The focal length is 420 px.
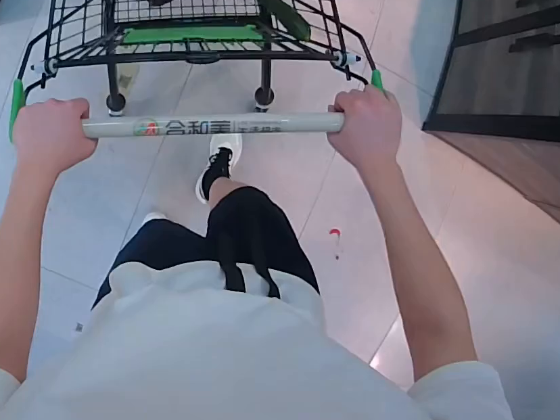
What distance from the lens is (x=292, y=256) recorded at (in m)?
0.675

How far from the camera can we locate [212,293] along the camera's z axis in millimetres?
476

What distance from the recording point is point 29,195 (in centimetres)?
40.4

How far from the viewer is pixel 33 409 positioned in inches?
9.79

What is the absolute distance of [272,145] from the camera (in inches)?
56.66

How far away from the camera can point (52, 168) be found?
0.432m

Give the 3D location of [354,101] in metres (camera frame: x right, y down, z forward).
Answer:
(0.106, -0.141, 0.548)

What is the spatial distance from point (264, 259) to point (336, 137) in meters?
0.205

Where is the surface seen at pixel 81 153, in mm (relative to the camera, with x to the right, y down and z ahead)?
(-245, -71, 473)

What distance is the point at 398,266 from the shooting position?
489 mm

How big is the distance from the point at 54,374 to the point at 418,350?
1.214 feet

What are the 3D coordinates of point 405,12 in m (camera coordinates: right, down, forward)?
(0.535, -0.720, 1.437)

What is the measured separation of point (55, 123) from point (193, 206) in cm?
95.2

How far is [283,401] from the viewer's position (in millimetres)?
285

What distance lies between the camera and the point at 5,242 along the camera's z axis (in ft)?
1.229

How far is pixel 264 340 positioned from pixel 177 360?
0.285 ft
